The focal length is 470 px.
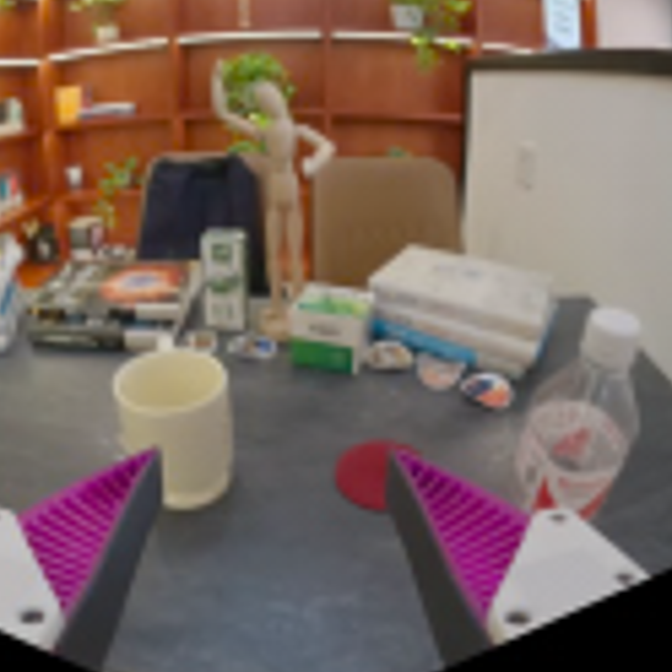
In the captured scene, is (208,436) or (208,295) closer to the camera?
(208,436)

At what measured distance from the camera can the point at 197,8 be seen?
1987 mm

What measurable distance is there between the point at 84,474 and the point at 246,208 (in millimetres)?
870

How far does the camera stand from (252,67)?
2027 mm

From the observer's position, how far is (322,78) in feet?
7.257

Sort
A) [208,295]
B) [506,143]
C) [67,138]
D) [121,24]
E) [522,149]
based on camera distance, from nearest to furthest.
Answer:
[208,295]
[522,149]
[506,143]
[121,24]
[67,138]

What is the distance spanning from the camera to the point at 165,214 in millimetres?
1124

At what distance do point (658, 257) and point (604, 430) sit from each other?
1.658 feet

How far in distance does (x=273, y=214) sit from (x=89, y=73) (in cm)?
238.1

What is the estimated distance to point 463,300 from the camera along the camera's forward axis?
1.857 ft

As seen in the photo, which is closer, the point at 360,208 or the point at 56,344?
the point at 56,344

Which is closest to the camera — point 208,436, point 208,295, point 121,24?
point 208,436

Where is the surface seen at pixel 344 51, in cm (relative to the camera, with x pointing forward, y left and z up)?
(213.6, -8.4, 145.1)

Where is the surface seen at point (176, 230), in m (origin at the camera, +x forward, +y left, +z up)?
(1.131, 0.403, 0.264)

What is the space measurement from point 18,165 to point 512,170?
2.562 metres

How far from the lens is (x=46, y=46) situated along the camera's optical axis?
6.050ft

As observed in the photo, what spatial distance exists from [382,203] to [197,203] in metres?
0.474

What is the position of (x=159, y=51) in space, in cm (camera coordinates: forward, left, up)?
(208.4, 91.6, 151.8)

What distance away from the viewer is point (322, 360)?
1.837ft

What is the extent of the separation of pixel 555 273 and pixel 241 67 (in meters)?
1.872

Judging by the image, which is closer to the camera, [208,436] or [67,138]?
[208,436]

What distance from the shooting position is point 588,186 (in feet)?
2.427

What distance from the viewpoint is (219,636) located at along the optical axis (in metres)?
0.270
